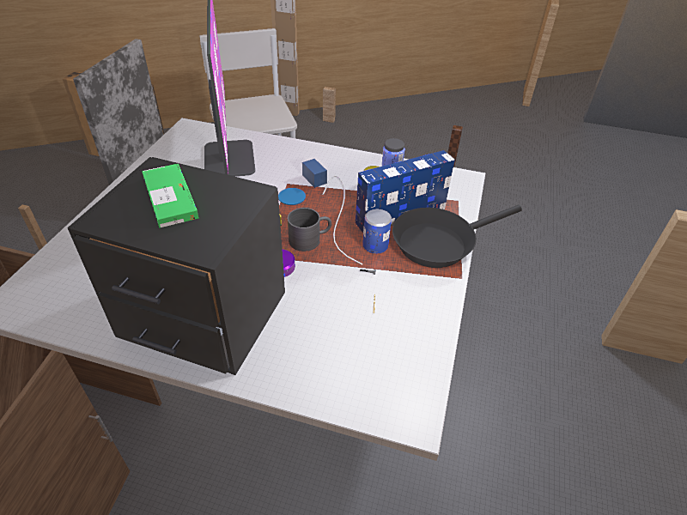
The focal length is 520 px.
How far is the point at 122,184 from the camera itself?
44.53 inches

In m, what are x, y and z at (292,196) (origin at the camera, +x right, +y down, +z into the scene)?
(-0.163, -0.194, 1.665)

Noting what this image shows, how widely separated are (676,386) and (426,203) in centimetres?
157.1

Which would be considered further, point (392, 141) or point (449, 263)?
point (392, 141)

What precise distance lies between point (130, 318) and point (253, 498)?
1.049 m

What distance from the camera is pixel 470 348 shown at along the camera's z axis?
2397 mm

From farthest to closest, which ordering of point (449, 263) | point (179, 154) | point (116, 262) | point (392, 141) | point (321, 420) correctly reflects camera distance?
point (179, 154) > point (392, 141) > point (449, 263) > point (321, 420) > point (116, 262)

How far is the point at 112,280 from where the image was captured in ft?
3.511

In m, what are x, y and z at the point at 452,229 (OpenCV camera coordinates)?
(0.327, -0.084, 1.567)

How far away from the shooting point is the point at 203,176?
116.2 cm

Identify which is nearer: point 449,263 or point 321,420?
point 321,420

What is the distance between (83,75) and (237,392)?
6.286 feet

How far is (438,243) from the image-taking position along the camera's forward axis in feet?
4.994

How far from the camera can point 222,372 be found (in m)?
1.166

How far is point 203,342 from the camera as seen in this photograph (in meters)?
1.109

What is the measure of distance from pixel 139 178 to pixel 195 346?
38.8cm

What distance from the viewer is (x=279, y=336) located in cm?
126.5

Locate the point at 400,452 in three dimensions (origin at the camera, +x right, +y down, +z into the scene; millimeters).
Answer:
(222, 760, 2024)

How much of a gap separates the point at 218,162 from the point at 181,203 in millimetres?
770

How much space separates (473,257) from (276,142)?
1404mm

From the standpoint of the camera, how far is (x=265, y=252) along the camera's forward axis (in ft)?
3.830

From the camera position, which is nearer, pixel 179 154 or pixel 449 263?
pixel 449 263

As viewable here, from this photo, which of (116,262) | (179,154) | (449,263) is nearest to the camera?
(116,262)
